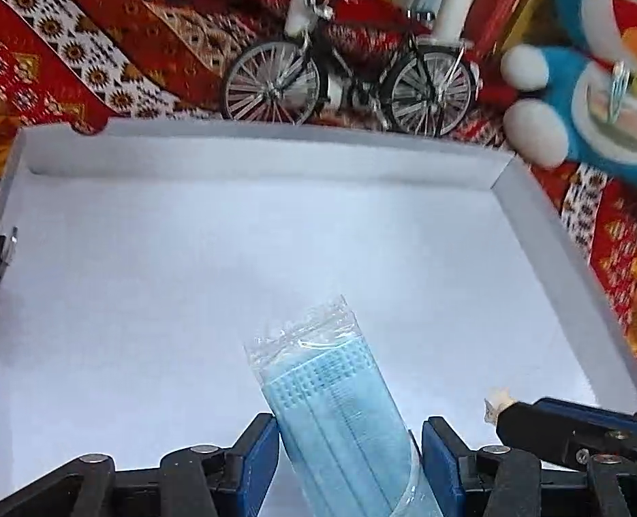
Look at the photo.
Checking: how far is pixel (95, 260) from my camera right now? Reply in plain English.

Depth: 0.216 m.

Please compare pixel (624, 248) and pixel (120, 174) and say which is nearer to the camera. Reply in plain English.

Pixel (120, 174) is nearer the lens.

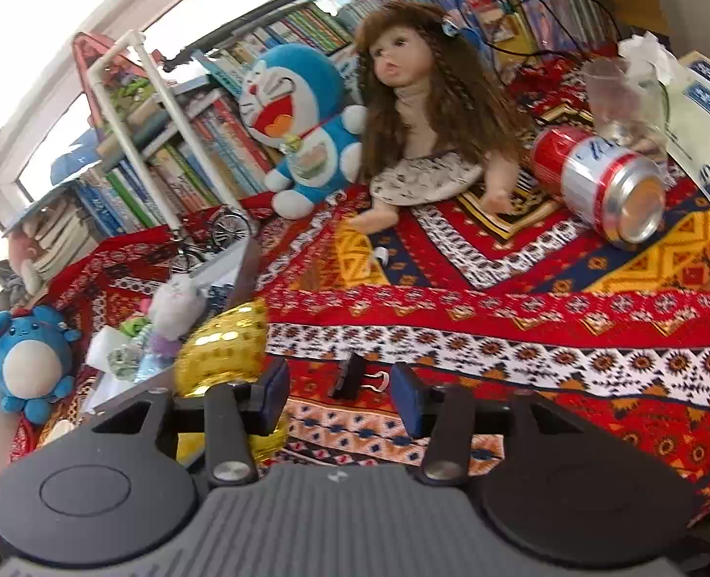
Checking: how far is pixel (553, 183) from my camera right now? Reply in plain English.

Depth: 0.241 m.

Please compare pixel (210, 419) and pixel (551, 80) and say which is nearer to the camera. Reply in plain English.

Pixel (210, 419) is nearer the lens.

